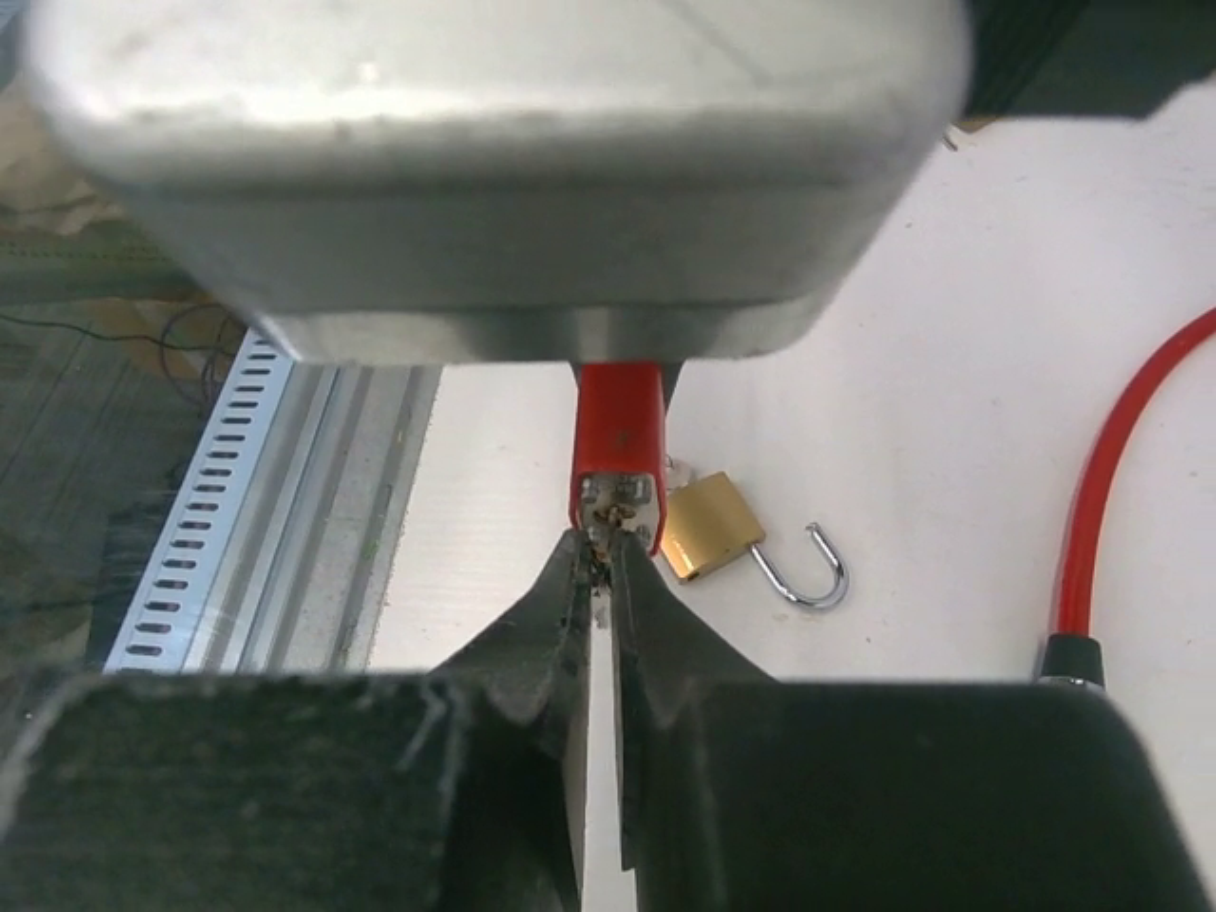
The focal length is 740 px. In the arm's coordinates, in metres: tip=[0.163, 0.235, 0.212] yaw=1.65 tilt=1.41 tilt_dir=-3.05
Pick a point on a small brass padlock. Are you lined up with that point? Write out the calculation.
Small brass padlock: at (711, 531)
Going straight down, the gripper lands at: (626, 731)
Offset right in the picture ≈ 0.041 m
Offset up in the picture ≈ 0.088 m
Picture right, in the arm's axes = (cos(yaw), sin(yaw)) = (cos(1.65), sin(1.65)) = (-0.079, 0.997)
Picture up, in the arm's axes = (-sin(yaw), cos(yaw)) = (-0.997, -0.079)
Move = offset right × picture right + offset up × picture up = 0.041 × (-0.079, 0.997) + 0.088 × (-0.997, -0.079) = (-0.091, 0.034) m
Target = tip + move = (0.163, 0.235) + (-0.091, 0.034) = (0.072, 0.269) m
Distance to move = √((-0.091)² + 0.034²) = 0.097 m
Lined up (within 0.02 m)? 0.097 ≥ 0.02, so no
